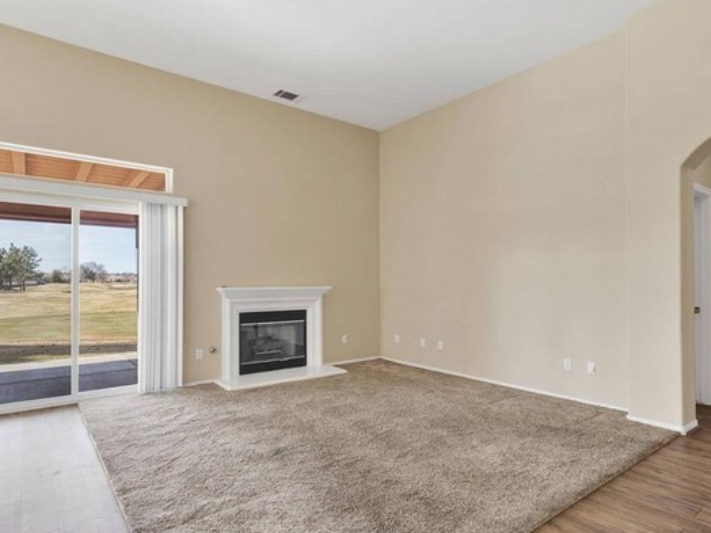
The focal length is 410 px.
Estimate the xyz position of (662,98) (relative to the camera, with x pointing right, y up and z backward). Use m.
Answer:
(2.63, 1.44, -3.72)

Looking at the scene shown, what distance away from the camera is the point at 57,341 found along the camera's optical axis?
4.09 meters

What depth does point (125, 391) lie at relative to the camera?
445 centimetres

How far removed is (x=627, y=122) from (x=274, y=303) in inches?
171

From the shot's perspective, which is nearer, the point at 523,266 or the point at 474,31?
the point at 474,31

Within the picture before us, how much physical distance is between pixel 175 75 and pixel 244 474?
4.41 meters

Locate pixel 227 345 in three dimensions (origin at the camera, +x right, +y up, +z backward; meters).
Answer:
(-1.62, -0.99, -5.09)

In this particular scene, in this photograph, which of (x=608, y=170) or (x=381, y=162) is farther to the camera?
(x=381, y=162)

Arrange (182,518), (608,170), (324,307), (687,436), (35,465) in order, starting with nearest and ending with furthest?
1. (182,518)
2. (35,465)
3. (687,436)
4. (608,170)
5. (324,307)

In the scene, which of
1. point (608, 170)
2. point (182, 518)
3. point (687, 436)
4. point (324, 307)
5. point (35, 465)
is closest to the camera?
point (182, 518)

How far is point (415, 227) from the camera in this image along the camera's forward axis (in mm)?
6173

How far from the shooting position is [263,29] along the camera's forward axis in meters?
3.91

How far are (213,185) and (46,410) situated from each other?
9.76 feet

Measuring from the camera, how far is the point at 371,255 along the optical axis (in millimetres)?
6656

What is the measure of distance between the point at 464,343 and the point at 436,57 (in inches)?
135

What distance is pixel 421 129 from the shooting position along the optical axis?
6100mm

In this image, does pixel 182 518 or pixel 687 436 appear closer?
pixel 182 518

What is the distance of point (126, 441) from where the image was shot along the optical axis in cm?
314

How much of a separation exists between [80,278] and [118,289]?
39 cm

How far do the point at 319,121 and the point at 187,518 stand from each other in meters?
5.28

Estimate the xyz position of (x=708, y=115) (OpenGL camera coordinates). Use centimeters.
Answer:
(279, 119, -346)

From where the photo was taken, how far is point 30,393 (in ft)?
13.0

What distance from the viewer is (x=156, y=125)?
461 centimetres
